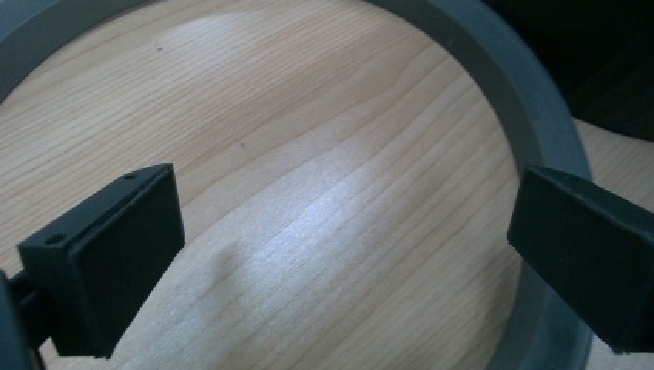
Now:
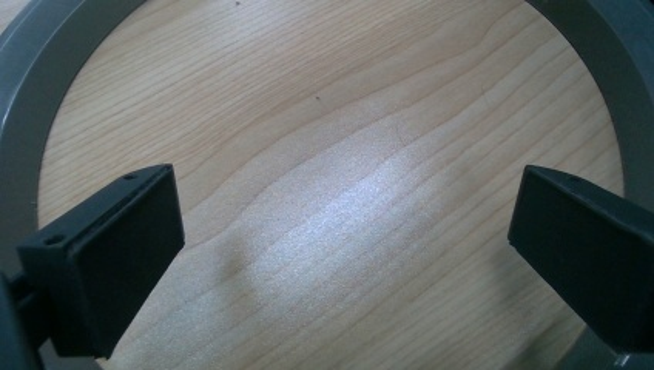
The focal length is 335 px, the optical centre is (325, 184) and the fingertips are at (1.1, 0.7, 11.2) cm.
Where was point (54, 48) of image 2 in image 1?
out of view
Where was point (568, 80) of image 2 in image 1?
[474, 116]
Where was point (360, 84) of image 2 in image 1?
[284, 128]
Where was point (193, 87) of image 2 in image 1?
[113, 138]
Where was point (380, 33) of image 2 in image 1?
[302, 76]
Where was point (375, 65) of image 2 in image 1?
[299, 108]
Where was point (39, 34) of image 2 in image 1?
out of view
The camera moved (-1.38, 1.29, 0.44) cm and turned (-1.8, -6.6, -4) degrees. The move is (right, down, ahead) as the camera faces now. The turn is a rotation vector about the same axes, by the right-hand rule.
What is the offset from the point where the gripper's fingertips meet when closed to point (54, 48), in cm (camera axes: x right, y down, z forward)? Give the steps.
Same point in image 1: out of view, so can't triangulate
Depth by eye ~ 13.6 cm
Right of the camera = (x - centre x) * depth / focal length = (54 - 325) * 13.6 / 335 = -11.0 cm
Down from the camera = (y - centre y) * depth / focal length = (48 - 184) * 13.6 / 335 = -5.5 cm
Offset = (right, down, depth) - fingertips = (-11.0, -5.5, 13.6) - (1.1, 0.7, 11.2) = (-12.1, -6.2, 2.4) cm
Would the fingertips close on that exact spot? no
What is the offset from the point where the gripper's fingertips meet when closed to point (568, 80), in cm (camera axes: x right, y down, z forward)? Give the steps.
Same point in image 1: (474, 116)
Lens distortion: small
Corrected for the turn = (474, 116) rotated by (1.8, 6.6, 4) degrees = (529, 113)
Shift in x = 529 - 568 = -39 px
Pixels from centre = 529 - 325 = 204 px
Depth = (focal length * move right - pixels from centre * move ahead) / shift = (335 * (-1.38) - 204 * 0.44) / (-39) = (-462.3 - 89.76) / (-39) = -552.06 / (-39) = 14.2 cm
Right of the camera = (x - centre x) * depth / focal length = (568 - 325) * 14.2 / 335 = 10.3 cm
Down from the camera = (y - centre y) * depth / focal length = (80 - 184) * 14.2 / 335 = -4.4 cm
Offset = (right, down, depth) - fingertips = (10.3, -4.4, 14.2) - (1.1, 0.7, 11.2) = (9.2, -5.1, 3.0) cm
Would the fingertips close on that exact spot? no
